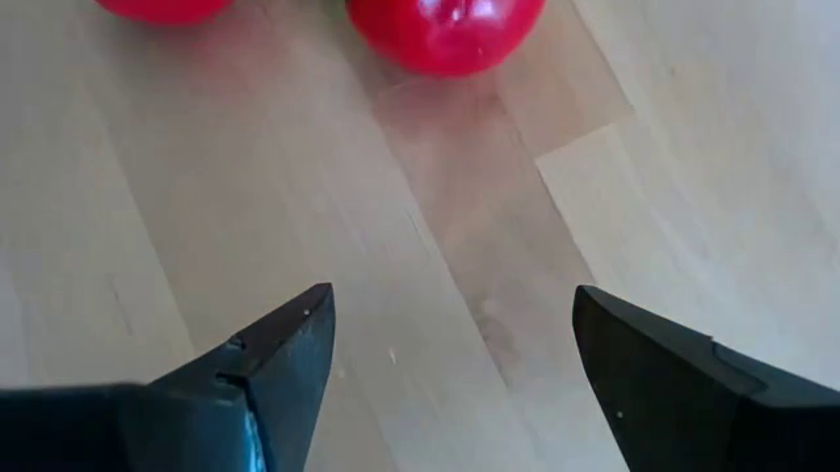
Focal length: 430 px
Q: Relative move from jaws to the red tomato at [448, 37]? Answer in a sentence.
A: Go 0.2 cm to the left, 6.7 cm up and 4.6 cm forward.
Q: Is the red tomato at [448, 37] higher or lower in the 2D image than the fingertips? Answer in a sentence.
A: The red tomato at [448, 37] is higher in the 2D image.
